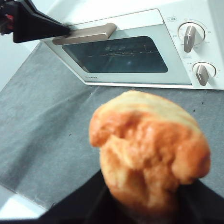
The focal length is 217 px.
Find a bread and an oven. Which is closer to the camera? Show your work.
Bread: pixel (150, 148), depth ≈ 7.7 cm
Oven: pixel (210, 21), depth ≈ 26.6 cm
Depths: 7.7 < 26.6
Closer: bread
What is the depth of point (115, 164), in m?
0.080
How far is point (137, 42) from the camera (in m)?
0.355
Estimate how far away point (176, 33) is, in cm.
30.1
